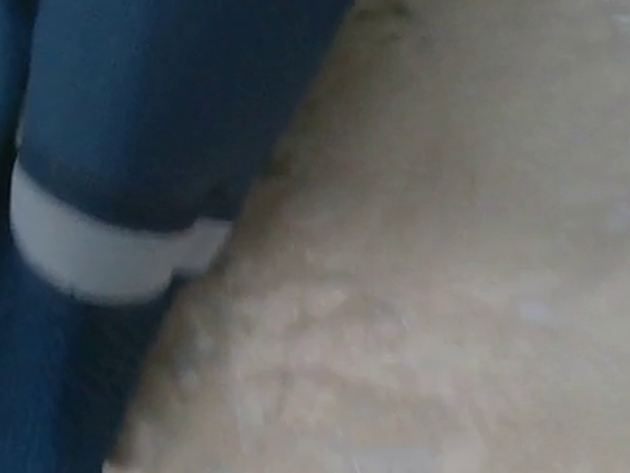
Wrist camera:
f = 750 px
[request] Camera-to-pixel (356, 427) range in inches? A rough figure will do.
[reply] roughly 6 inches
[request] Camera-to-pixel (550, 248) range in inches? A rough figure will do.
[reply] roughly 5 inches
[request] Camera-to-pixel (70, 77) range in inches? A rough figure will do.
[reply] roughly 4 inches
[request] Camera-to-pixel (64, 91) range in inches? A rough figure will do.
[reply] roughly 4 inches
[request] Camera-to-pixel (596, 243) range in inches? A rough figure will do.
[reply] roughly 5 inches
